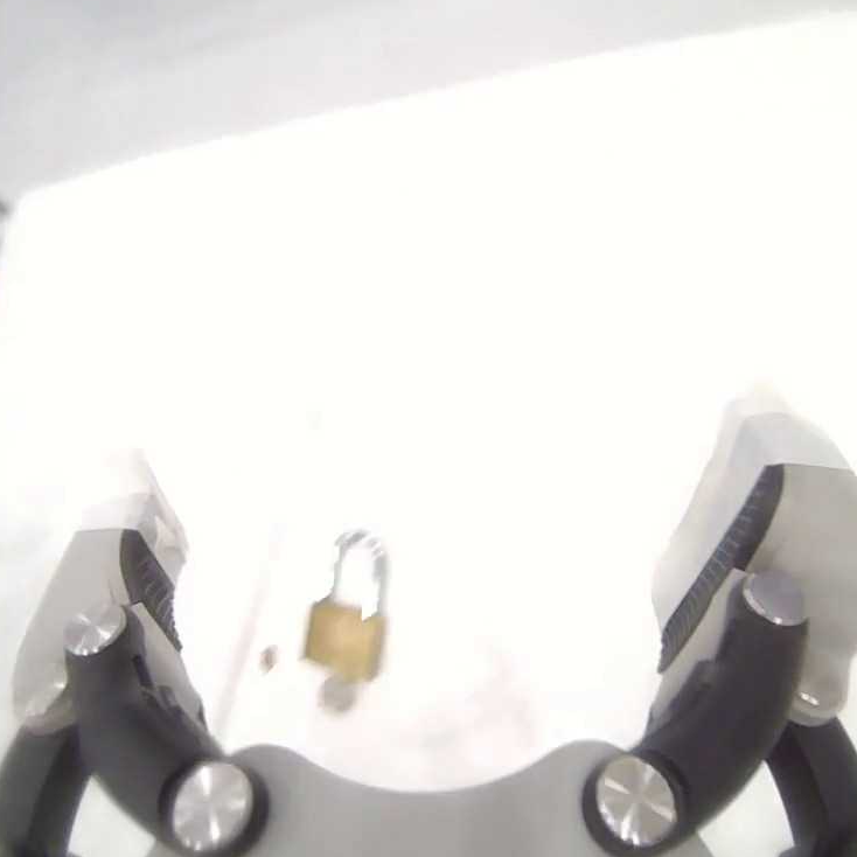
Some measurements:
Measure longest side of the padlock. 8.0 centimeters.
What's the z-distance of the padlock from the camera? 30.8 centimeters.
